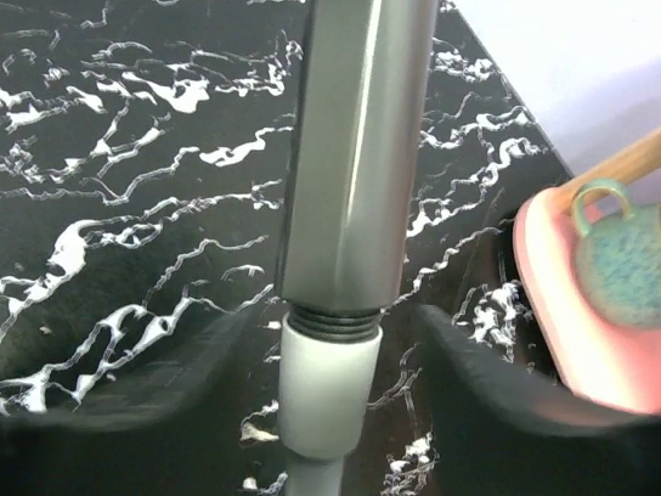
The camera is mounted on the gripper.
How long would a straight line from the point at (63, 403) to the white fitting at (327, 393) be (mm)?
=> 185
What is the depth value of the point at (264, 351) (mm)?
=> 287
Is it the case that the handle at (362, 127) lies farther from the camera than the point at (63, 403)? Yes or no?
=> no
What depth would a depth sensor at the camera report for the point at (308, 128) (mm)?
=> 89
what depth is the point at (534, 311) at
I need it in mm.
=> 424
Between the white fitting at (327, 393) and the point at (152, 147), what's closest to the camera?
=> white fitting at (327, 393)
